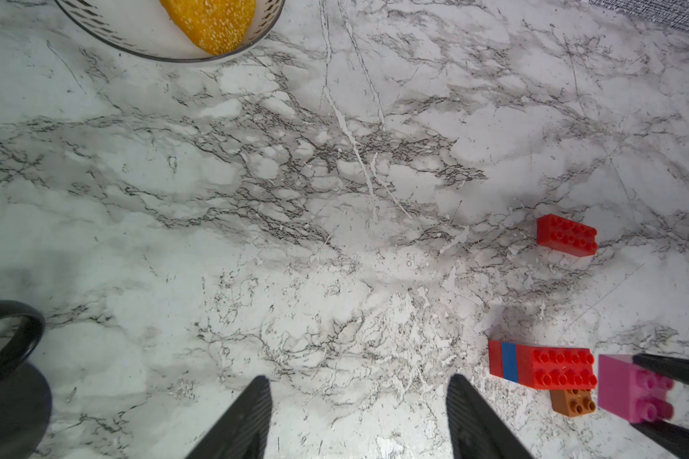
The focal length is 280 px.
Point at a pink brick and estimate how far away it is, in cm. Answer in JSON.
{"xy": [629, 385], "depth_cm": 16.1}
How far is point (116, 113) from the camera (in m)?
0.26
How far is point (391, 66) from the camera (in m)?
0.34
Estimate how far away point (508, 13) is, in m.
0.40
